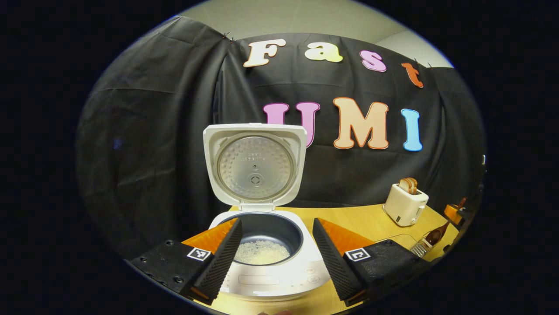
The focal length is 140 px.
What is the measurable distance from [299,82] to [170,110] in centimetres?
63.4

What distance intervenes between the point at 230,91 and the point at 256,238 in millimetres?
814

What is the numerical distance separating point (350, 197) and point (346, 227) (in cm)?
28.8

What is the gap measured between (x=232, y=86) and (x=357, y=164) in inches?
33.76

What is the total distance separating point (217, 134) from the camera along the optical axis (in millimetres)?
269

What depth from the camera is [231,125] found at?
27.2cm

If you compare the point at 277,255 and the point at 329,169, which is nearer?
the point at 277,255

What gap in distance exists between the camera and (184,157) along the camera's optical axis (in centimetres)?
54.0

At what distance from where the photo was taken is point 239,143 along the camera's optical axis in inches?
11.31

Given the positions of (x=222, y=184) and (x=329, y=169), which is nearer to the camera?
(x=222, y=184)

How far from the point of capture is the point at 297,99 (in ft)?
2.107

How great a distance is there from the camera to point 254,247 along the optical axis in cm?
30.0

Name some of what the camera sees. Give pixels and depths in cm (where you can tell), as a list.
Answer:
- cooker (266, 245): 31.1 cm
- holder (420, 249)

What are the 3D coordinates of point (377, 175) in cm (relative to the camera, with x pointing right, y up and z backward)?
(54.2, -9.5, -61.9)

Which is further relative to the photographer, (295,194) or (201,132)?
(201,132)

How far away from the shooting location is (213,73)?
2.020 feet

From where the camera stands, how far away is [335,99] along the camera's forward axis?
58.6 cm

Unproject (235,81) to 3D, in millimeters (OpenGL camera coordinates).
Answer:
(-260, 539, -691)
